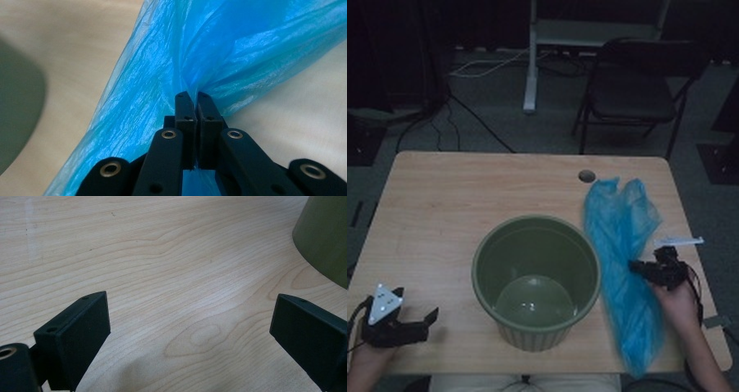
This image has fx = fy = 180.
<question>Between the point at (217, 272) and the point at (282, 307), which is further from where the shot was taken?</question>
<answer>point at (217, 272)</answer>
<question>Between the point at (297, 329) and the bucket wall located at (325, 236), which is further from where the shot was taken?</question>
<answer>bucket wall located at (325, 236)</answer>
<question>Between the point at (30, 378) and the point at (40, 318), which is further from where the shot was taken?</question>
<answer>point at (40, 318)</answer>
